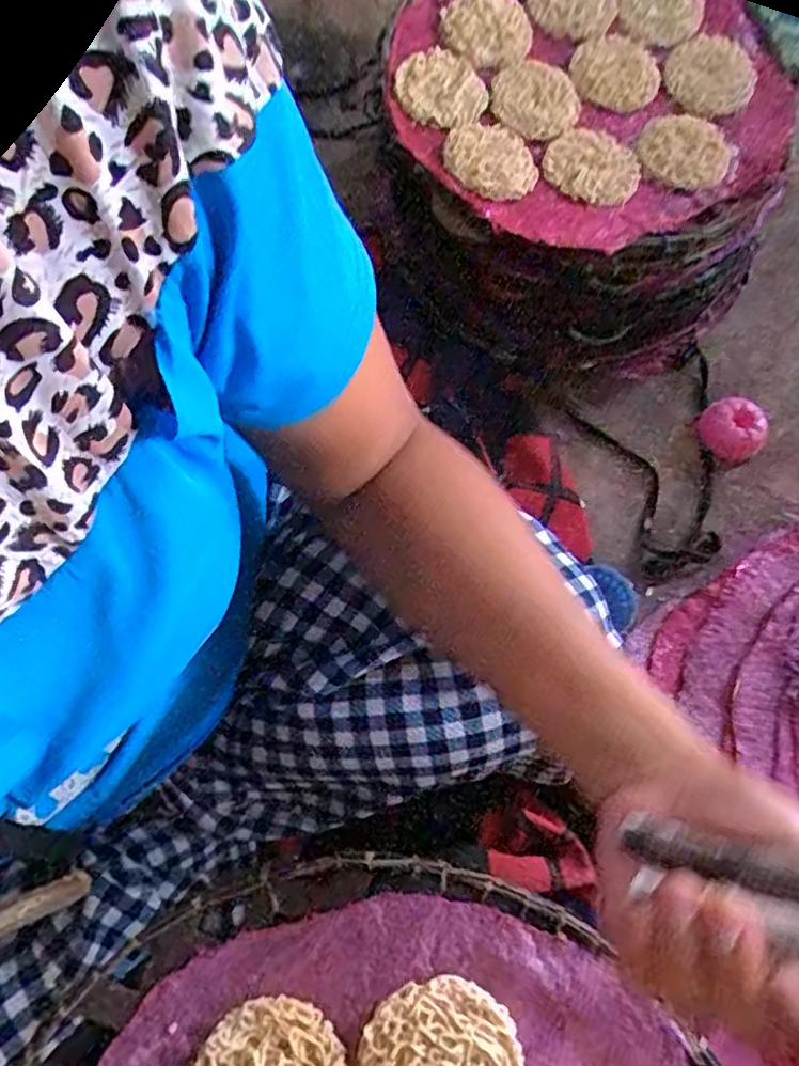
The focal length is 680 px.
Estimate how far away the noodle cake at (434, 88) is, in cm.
54.6
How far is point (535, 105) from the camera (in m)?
0.55
